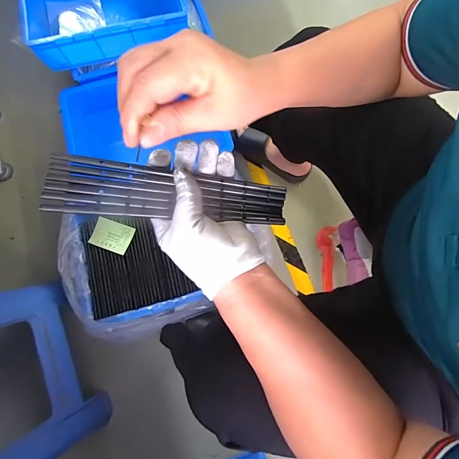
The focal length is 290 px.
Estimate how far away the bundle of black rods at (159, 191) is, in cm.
28.1
